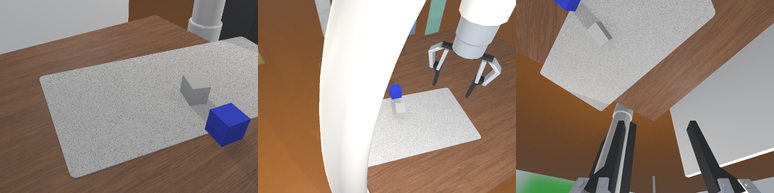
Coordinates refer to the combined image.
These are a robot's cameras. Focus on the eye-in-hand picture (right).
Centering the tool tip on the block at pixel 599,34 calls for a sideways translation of 12.9 cm to the left.
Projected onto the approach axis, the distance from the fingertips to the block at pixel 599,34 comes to 22.9 cm.
